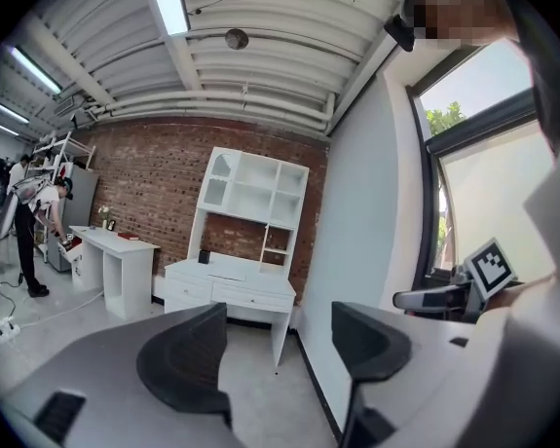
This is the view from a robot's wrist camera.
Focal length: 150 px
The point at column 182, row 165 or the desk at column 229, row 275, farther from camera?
the point at column 182, row 165
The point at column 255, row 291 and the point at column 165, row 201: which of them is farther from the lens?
the point at column 165, row 201
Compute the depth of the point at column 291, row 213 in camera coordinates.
168 cm
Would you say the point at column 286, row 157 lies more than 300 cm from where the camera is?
nope
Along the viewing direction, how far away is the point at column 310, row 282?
160 cm
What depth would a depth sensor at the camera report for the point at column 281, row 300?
101 cm
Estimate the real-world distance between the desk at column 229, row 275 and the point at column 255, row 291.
29 cm
